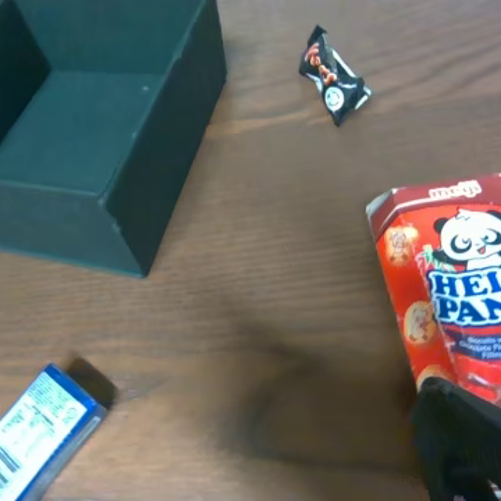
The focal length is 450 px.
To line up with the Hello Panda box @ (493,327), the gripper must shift right.
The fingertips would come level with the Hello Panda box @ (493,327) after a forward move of 9 cm.
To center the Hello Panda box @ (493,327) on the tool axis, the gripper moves 13 cm right and 4 cm down.
